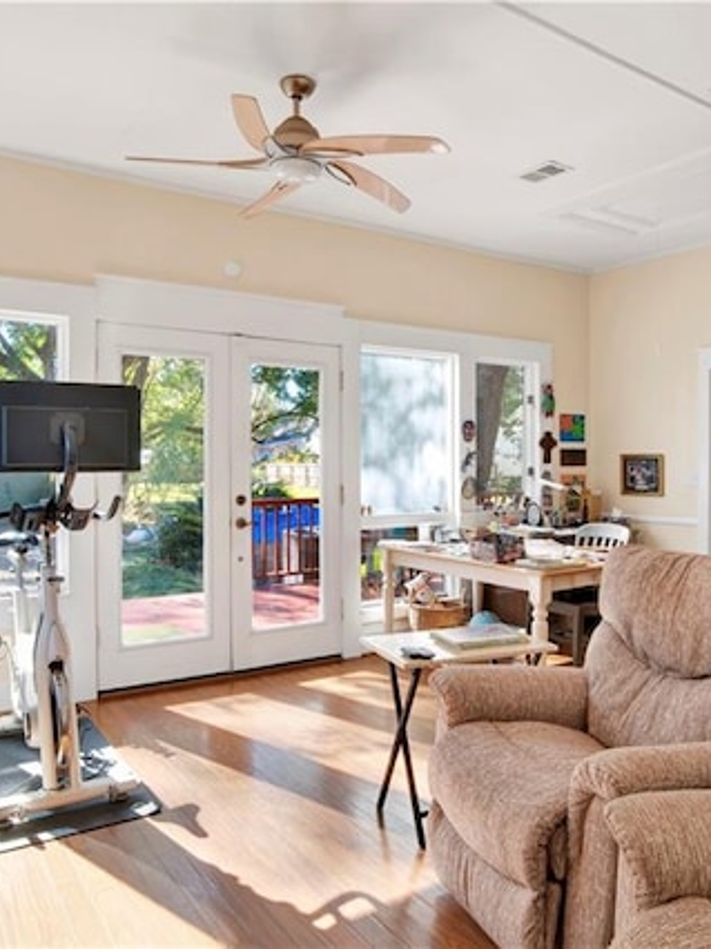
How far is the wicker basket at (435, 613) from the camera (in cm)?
518.8
